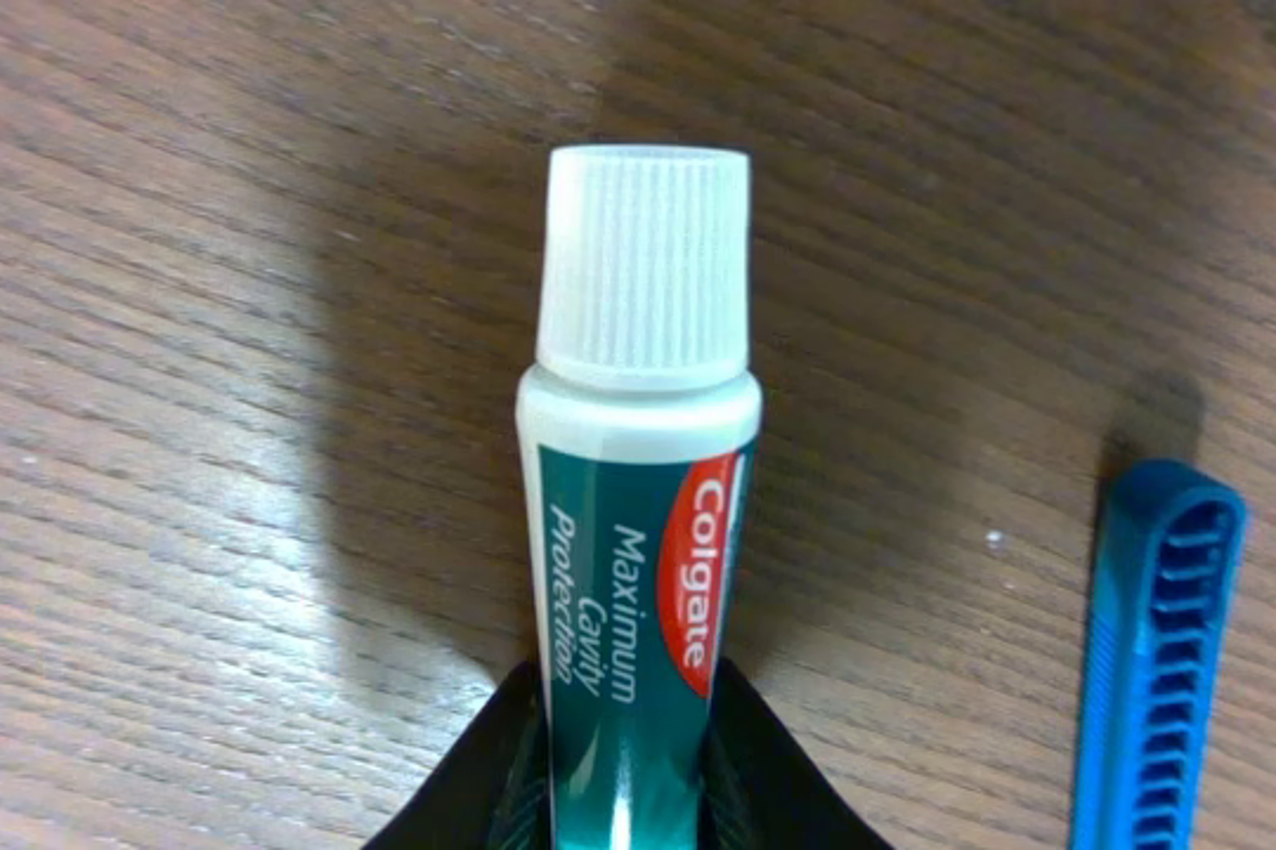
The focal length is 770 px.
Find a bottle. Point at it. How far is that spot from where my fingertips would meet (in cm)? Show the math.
Where the fingertips would meet: pixel (601, 699), depth ≈ 9.5 cm
Bottle: pixel (636, 390), depth ≈ 6.5 cm
Ahead = object depth − fingertip depth = 6.5 − 9.5 = -3.0 cm
Right of the fingertips ≈ 0.3 cm
Down from the fingertips ≈ -3.7 cm
Total distance = √(ahead² + right² + down²) = √((-3.0)² + 0.3² + (-3.7)²) = 4.8 cm
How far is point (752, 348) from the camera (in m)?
0.082
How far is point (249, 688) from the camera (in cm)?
9.4
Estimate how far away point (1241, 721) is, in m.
0.102
